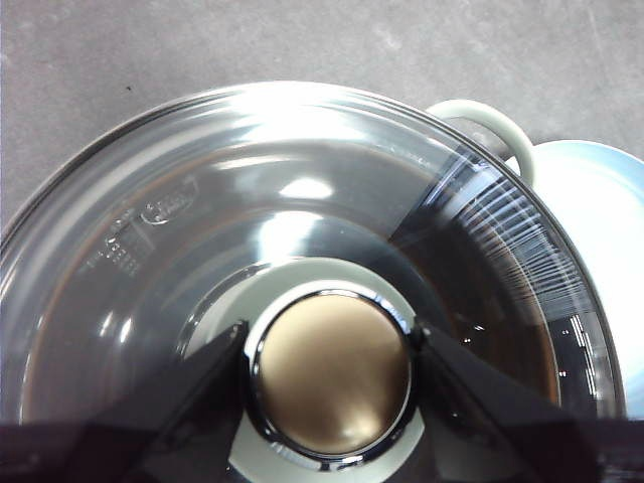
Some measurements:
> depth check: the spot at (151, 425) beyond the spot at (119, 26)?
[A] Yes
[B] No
[B]
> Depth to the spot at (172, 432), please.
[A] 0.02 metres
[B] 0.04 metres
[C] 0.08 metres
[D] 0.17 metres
[C]
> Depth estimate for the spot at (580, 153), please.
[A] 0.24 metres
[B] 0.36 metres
[B]
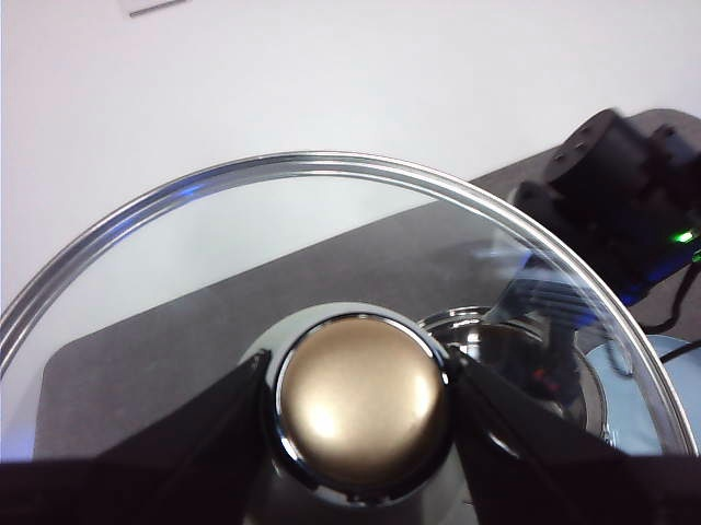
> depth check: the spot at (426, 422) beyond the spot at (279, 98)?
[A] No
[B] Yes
[A]
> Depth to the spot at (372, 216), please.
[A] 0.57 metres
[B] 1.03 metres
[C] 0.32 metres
[B]
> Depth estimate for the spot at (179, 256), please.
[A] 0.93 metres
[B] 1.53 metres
[A]
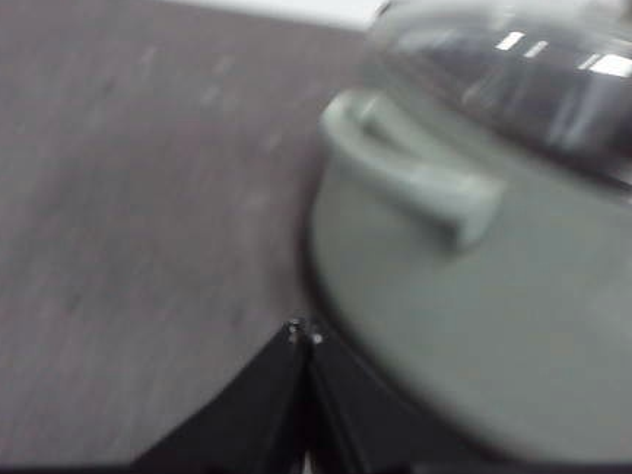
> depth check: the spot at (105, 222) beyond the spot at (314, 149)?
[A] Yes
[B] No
[B]
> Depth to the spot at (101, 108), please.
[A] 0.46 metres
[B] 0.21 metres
[A]
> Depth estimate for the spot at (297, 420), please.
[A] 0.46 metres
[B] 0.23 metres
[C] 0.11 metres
[C]
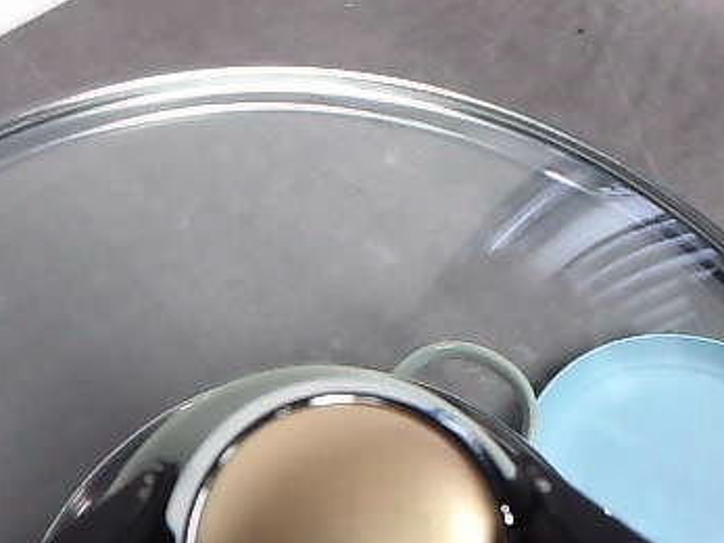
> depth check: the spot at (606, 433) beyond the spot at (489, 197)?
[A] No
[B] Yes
[A]
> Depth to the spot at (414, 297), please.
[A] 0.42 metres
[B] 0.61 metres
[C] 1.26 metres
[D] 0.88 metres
[B]
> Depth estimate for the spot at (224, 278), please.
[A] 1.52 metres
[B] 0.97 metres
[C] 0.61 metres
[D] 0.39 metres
[C]
